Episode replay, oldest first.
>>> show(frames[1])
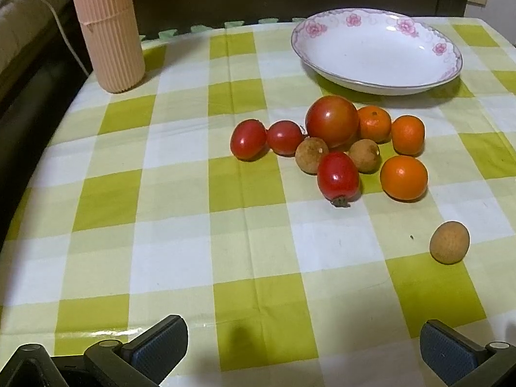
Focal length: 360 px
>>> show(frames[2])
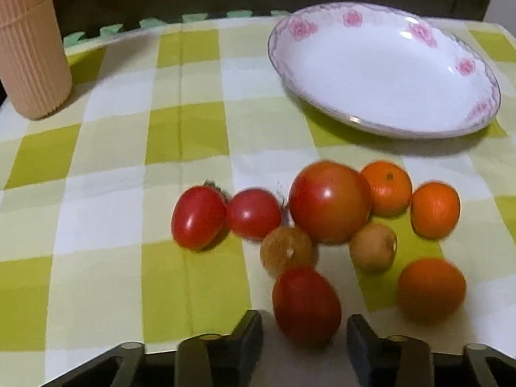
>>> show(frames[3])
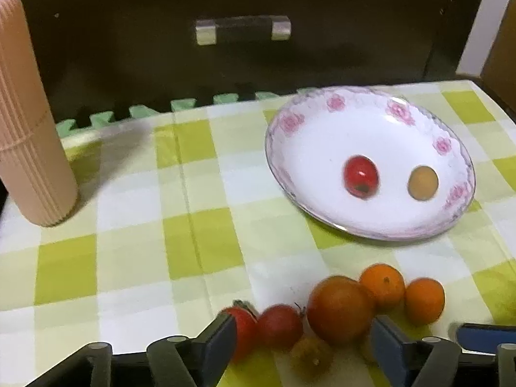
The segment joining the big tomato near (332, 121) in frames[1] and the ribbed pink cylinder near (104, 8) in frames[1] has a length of 24.4 cm.
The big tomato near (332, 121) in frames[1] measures 4.4 cm across.
